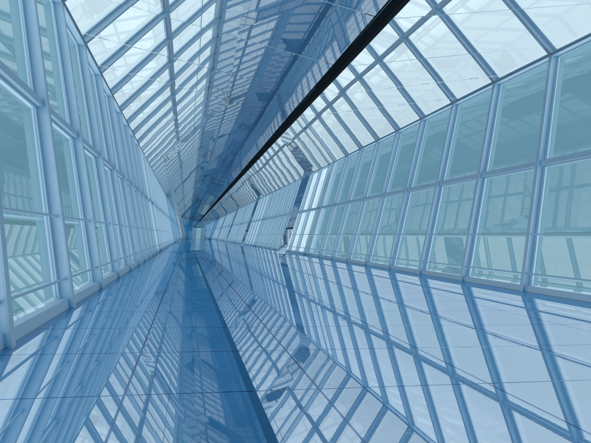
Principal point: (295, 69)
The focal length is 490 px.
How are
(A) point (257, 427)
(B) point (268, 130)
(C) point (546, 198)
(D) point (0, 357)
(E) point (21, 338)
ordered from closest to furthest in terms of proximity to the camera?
(A) point (257, 427), (D) point (0, 357), (E) point (21, 338), (B) point (268, 130), (C) point (546, 198)

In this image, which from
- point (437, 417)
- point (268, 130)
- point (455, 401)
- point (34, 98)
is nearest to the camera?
point (437, 417)

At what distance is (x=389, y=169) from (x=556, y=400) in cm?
1466

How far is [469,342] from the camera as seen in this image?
13.1 ft

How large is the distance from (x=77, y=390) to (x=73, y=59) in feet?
85.1

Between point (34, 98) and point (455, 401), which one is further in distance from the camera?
point (34, 98)

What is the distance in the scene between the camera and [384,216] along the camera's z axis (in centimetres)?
3339

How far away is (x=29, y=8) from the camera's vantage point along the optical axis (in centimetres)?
616

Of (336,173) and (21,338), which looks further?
(336,173)

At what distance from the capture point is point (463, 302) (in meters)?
6.58

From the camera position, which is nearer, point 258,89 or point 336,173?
point 258,89

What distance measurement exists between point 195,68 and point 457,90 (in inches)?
254

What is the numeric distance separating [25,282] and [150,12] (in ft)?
51.6

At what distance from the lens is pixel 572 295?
735cm

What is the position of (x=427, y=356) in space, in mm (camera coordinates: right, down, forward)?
(934, 2033, 3461)

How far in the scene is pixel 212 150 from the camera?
18.9 metres

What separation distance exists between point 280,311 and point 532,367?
9.26ft

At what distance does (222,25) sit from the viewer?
7.77 metres

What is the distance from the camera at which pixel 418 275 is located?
11.5 meters

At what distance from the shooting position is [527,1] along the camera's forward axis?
22.0 ft

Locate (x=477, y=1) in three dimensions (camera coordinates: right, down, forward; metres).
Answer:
(2.38, -0.89, 6.39)

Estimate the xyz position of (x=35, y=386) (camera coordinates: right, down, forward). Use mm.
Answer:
(-1365, 1664, 2565)

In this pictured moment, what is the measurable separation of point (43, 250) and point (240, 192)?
19.0 m
